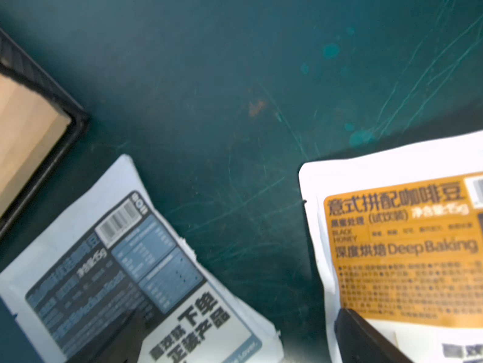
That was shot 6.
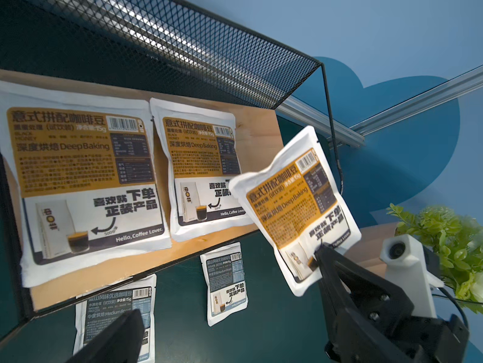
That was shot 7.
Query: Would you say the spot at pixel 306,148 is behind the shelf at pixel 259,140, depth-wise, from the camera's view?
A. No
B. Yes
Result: A. No
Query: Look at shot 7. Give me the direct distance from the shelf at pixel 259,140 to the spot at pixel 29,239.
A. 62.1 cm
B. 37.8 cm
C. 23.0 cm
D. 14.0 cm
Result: C. 23.0 cm
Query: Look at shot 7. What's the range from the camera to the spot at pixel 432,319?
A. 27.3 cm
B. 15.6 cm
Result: B. 15.6 cm
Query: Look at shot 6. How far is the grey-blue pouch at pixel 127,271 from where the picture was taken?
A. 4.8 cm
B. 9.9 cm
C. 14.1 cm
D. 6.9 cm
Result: B. 9.9 cm
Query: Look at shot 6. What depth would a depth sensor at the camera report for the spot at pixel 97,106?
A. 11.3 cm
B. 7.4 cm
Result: A. 11.3 cm
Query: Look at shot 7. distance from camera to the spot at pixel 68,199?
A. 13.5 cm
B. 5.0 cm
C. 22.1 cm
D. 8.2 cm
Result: A. 13.5 cm
